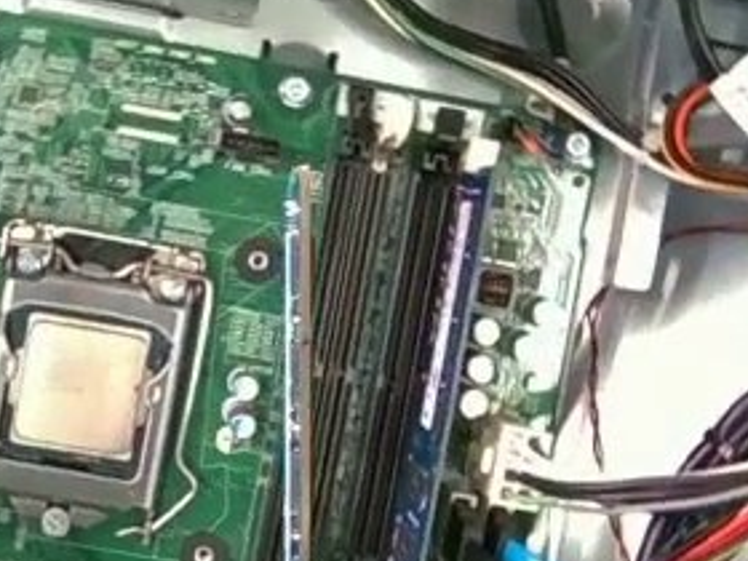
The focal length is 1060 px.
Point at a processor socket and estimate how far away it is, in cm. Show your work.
Pixel: (105, 313)
Edges: (71, 510), (110, 235)
Apparent size = sqrt((110 - 71)^2 + (510 - 235)^2) = 278 px
True size ≈ 6.8 cm
Distance = focal length * true size / apparent size = 1060 * 6.8 / 278 = 25.9 cm
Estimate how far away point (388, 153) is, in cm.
25.7
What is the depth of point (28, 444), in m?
0.26
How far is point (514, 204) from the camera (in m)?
0.27
